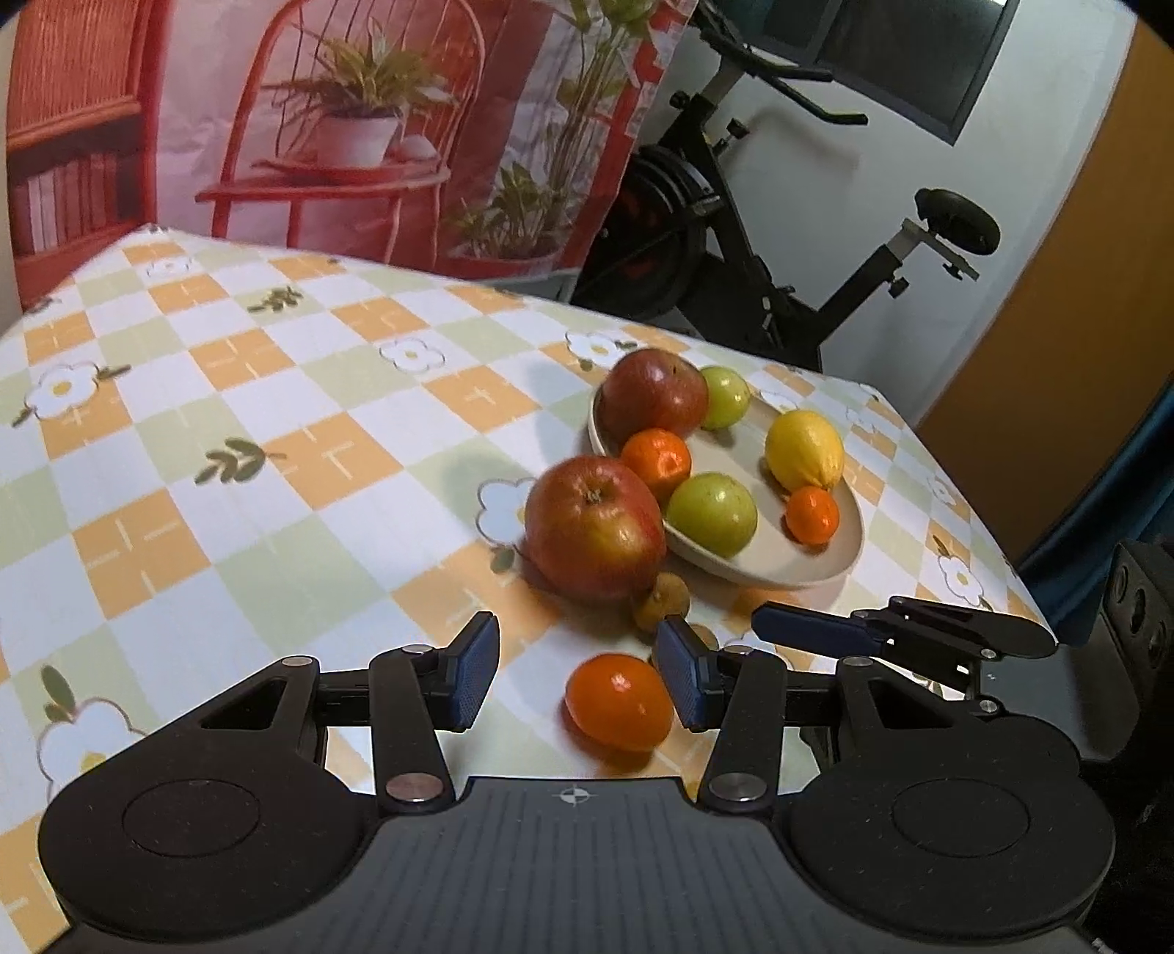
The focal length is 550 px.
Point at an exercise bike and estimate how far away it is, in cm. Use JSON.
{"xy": [646, 266], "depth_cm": 132.4}
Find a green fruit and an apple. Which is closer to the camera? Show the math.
Green fruit: at (711, 508), depth ≈ 26.3 cm
Apple: at (593, 518), depth ≈ 21.2 cm
Depths: 21.2 < 26.3
Answer: apple
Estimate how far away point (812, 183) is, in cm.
120.1
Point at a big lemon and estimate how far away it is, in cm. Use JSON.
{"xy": [805, 448], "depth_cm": 33.2}
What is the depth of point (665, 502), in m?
0.29
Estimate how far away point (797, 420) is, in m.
0.34
